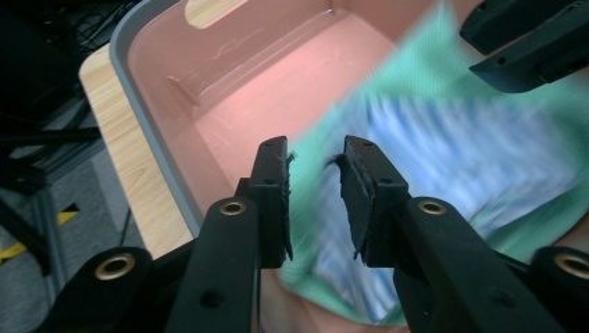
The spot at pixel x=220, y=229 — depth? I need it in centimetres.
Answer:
6.8 cm
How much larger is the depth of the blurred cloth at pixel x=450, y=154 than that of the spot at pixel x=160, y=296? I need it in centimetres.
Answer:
11.9 cm
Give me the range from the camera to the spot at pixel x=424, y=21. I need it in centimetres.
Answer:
20.6 cm
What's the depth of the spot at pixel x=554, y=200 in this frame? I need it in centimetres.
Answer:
16.8 cm
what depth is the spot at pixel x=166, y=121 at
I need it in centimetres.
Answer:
18.6 cm
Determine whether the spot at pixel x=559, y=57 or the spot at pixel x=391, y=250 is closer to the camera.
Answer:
the spot at pixel x=391, y=250
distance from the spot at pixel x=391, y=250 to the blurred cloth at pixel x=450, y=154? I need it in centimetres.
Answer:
13.0 cm
